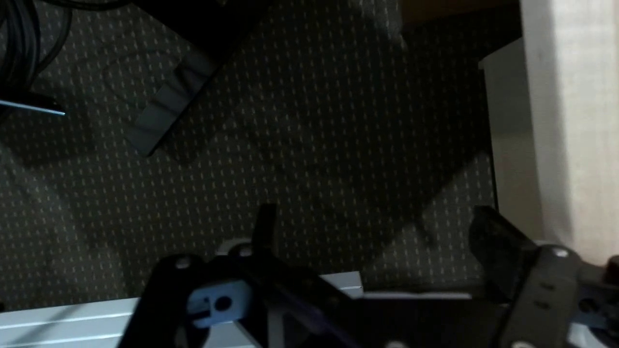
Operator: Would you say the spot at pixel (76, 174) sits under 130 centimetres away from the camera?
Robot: yes
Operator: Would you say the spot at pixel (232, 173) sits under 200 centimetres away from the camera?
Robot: yes
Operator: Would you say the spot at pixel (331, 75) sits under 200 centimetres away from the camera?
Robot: yes
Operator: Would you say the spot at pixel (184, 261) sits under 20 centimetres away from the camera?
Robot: yes
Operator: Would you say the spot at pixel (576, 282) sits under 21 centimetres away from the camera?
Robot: yes
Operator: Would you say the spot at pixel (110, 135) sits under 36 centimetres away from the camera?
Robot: no
